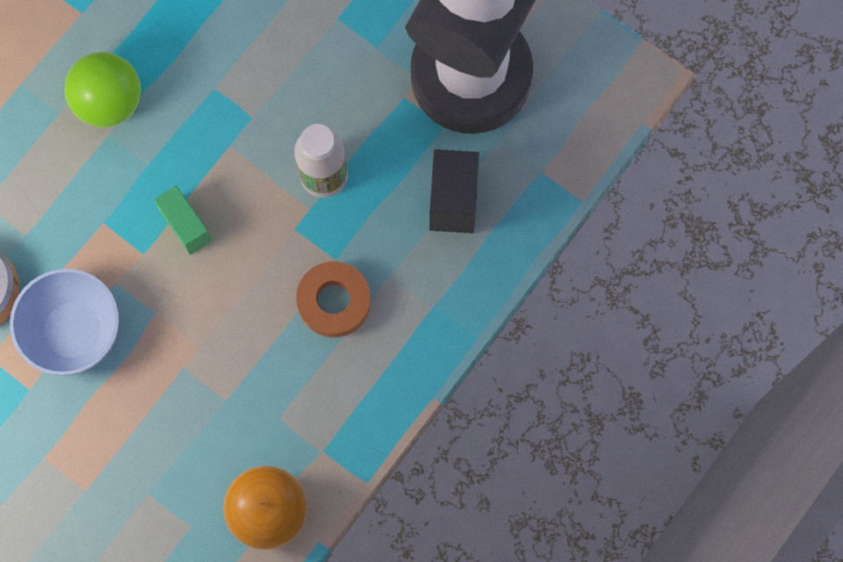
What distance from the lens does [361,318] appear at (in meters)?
1.62

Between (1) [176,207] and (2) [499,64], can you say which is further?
(1) [176,207]

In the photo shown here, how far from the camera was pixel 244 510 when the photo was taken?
1535mm

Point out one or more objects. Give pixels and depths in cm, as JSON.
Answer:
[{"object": "block", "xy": [454, 190], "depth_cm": 160.4}]

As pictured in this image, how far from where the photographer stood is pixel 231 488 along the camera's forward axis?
1.55m

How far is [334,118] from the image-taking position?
168.9cm

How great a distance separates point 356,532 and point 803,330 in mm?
725

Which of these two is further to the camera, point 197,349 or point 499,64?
point 197,349

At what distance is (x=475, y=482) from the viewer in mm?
2556

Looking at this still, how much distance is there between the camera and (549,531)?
253.9 centimetres

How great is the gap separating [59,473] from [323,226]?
335mm

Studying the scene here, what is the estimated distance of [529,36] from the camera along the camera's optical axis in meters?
1.71

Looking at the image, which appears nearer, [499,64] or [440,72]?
[499,64]

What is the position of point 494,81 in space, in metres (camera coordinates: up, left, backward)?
(0.186, -0.068, -1.629)

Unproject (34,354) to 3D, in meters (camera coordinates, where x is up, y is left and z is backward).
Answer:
(-0.068, 0.357, -1.616)

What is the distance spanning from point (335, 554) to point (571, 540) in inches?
13.42

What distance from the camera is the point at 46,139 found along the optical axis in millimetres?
1686

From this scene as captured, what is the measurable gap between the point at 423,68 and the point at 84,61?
1.042 ft
